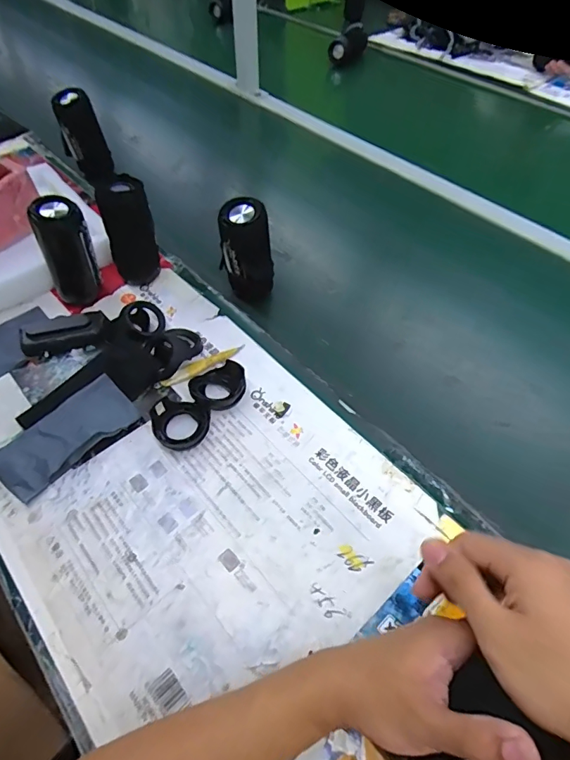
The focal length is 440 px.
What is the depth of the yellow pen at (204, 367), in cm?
58.2
